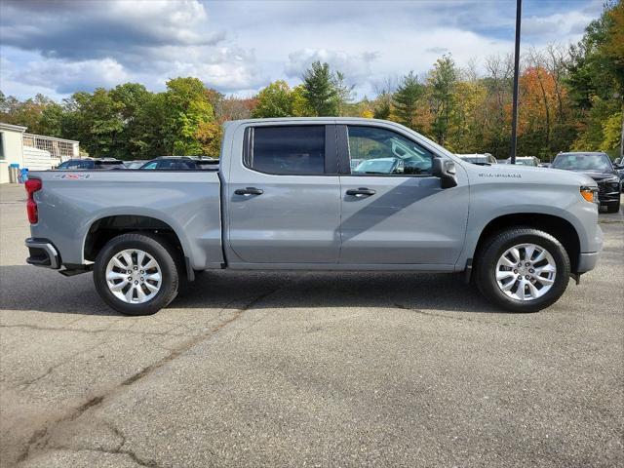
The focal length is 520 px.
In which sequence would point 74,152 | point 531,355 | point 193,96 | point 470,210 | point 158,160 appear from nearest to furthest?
point 531,355, point 470,210, point 158,160, point 74,152, point 193,96

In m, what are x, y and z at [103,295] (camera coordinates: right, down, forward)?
(-2.12, 0.63, 5.30)

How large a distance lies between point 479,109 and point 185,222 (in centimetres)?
5672

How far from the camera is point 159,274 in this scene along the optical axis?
209 inches

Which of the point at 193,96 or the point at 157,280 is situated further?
the point at 193,96

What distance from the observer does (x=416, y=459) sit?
268 centimetres

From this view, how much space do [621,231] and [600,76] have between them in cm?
2687

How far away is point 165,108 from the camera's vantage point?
78.8m

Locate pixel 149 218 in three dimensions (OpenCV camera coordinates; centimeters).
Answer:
(-168, -16, 540)

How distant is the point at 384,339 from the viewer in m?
4.45

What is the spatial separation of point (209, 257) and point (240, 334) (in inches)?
39.5

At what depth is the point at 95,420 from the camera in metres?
3.18

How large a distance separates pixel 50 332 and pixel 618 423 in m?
4.64

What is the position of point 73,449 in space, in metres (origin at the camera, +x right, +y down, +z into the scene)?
(-1.31, 1.19, 2.86)

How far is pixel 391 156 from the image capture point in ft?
17.4

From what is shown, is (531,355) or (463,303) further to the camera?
(463,303)

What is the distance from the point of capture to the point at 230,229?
5199 millimetres

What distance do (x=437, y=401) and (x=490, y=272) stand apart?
2176 mm

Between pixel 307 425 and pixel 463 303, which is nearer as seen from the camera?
pixel 307 425

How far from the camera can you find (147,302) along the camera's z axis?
529 centimetres

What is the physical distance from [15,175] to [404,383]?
4321 cm

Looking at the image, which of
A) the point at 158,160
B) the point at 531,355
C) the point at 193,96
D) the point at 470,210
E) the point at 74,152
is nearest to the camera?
the point at 531,355

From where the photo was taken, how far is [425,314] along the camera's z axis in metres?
5.19
